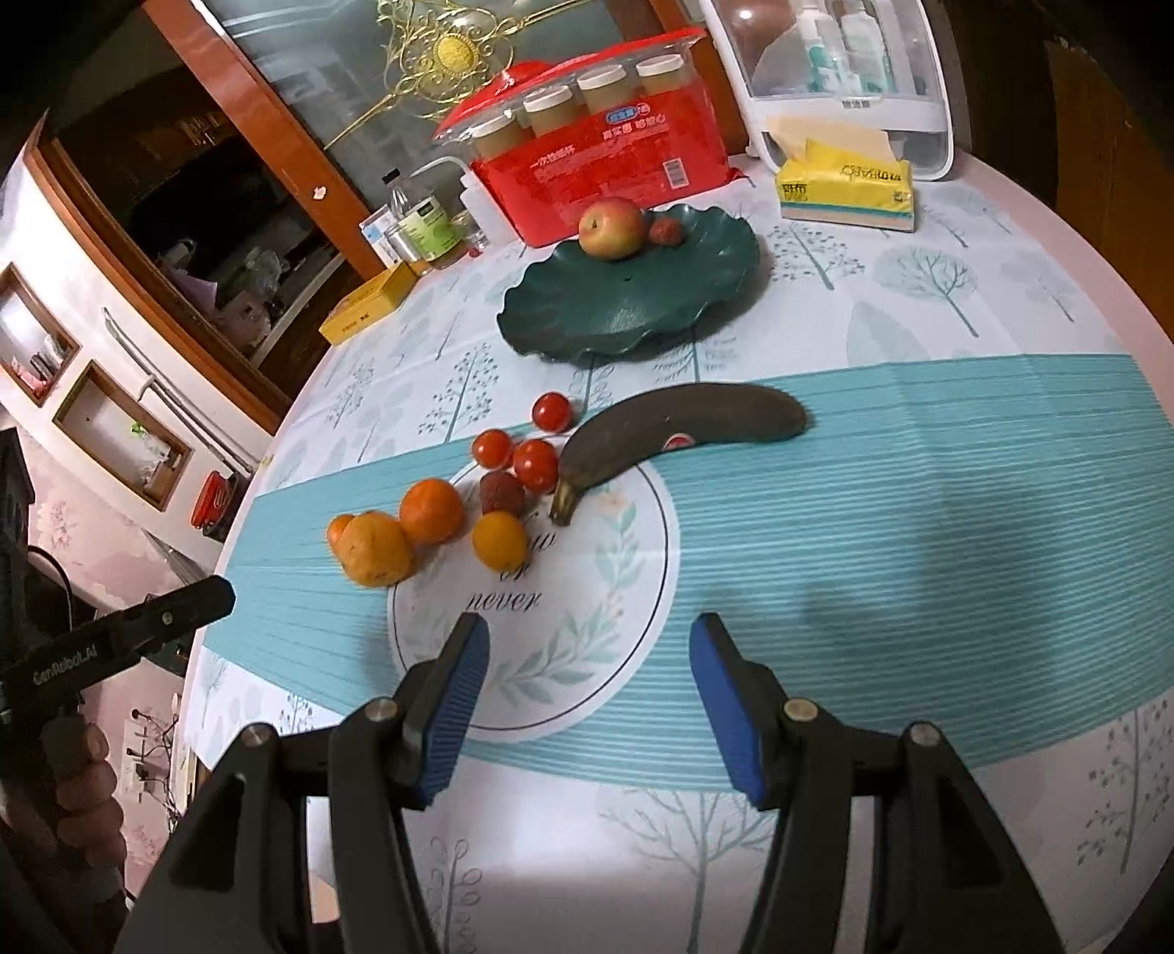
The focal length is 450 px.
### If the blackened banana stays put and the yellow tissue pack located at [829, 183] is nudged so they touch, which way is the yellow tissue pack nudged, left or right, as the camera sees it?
Left

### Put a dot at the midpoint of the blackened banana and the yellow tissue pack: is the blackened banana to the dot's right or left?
Left

